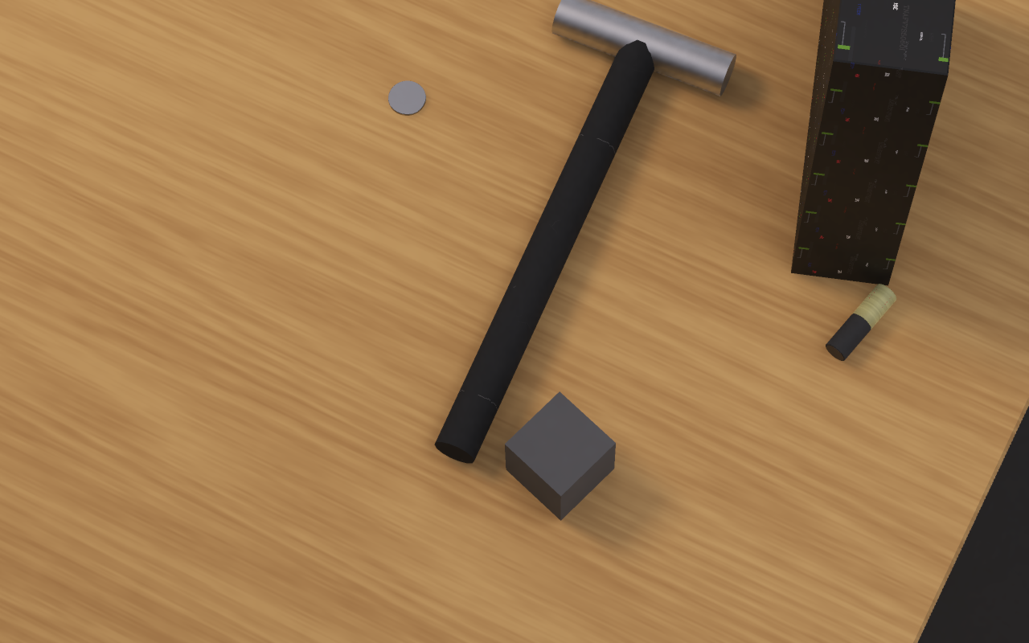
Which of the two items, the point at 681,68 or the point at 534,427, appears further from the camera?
the point at 681,68

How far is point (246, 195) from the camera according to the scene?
5.504 feet

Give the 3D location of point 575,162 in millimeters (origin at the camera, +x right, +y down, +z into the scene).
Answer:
(36, -94, 1656)

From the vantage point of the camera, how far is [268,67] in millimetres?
1710

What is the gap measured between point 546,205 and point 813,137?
0.177 m

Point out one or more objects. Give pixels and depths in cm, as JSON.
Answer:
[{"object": "coin", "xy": [407, 98], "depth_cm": 169.8}, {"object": "hammer", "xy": [574, 194], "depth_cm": 164.7}]

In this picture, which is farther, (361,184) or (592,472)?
(361,184)

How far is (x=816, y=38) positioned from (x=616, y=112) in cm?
14.0

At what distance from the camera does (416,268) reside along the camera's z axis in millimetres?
1658

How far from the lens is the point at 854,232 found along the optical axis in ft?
5.207

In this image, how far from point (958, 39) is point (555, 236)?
286 mm

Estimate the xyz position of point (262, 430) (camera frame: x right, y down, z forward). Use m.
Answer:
(-0.146, 0.063, 1.621)

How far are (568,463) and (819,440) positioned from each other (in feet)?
0.506

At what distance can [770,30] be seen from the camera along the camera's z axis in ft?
5.625

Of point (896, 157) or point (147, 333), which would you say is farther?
point (147, 333)

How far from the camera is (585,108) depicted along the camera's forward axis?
5.565ft

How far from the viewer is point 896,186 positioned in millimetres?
1524

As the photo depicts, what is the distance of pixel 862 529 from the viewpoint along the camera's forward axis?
159.4 centimetres
